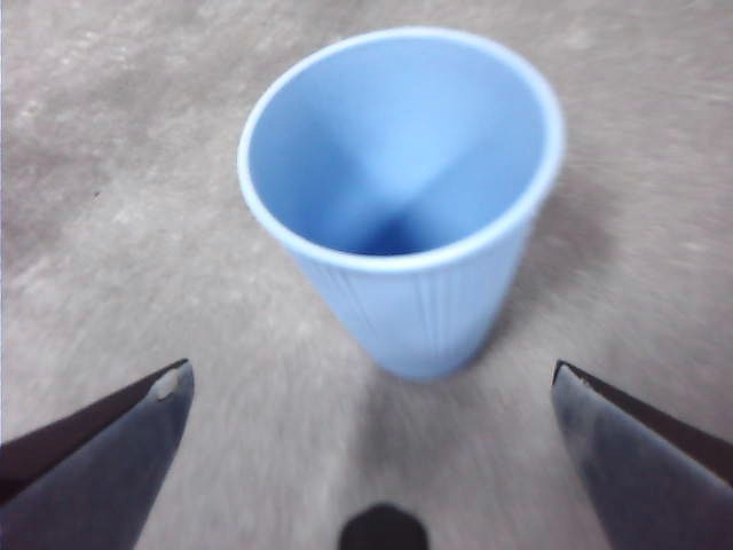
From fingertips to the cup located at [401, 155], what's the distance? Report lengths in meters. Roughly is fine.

Close to 0.09 meters.

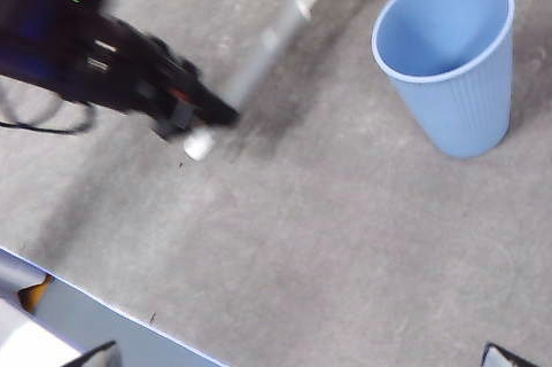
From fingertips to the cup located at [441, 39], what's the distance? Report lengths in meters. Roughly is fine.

Close to 0.30 meters.

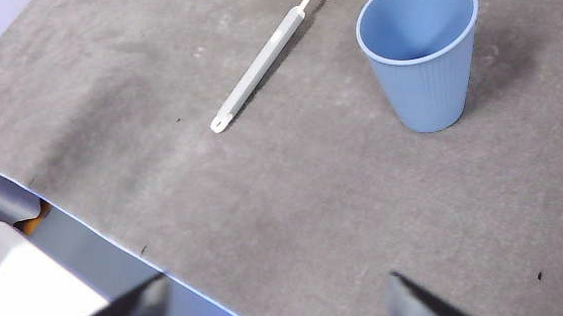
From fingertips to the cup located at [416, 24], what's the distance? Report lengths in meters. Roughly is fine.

Close to 0.31 meters.

